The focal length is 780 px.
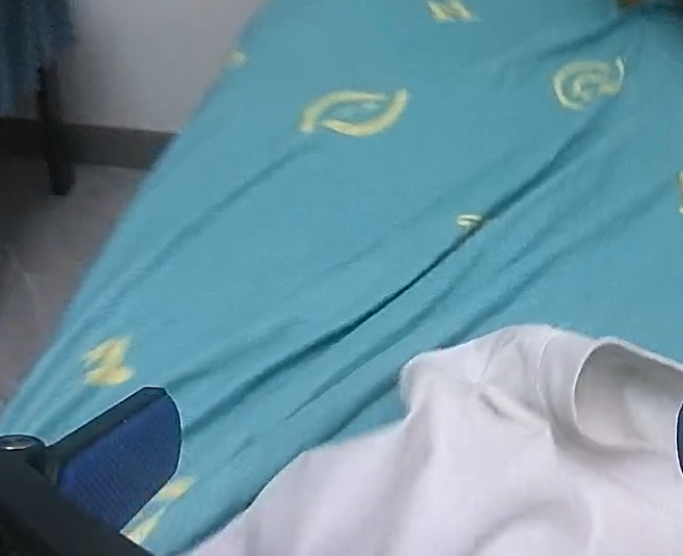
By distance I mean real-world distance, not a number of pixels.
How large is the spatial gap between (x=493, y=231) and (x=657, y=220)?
0.079m

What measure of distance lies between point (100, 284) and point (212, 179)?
0.072m

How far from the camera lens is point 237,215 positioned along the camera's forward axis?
0.296 m

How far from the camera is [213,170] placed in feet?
1.059

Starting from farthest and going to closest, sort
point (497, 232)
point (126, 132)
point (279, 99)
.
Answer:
point (126, 132) → point (279, 99) → point (497, 232)

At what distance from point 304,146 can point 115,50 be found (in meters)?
0.722

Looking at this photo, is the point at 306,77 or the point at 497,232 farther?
the point at 306,77

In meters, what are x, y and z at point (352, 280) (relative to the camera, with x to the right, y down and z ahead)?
(0.004, 0.001, 0.267)

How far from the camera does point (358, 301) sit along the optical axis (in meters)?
0.258

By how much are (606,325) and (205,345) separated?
0.137m

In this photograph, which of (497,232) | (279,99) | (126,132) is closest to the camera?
(497,232)

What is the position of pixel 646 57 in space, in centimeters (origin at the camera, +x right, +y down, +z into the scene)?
(18.8, -13.6, 44.2)

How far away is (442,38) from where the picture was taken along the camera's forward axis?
429mm

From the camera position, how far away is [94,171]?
3.339ft

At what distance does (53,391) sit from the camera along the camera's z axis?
232mm

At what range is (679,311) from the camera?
0.268 metres

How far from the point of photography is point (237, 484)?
20.5 centimetres

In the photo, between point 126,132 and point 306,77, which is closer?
point 306,77

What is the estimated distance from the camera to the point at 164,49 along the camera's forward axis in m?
0.941

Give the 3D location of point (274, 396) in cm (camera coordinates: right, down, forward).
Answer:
(-2.0, 3.5, 22.9)

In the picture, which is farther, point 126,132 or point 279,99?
point 126,132

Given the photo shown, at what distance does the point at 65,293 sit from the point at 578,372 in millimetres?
742

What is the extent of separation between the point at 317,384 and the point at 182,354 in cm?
4.4
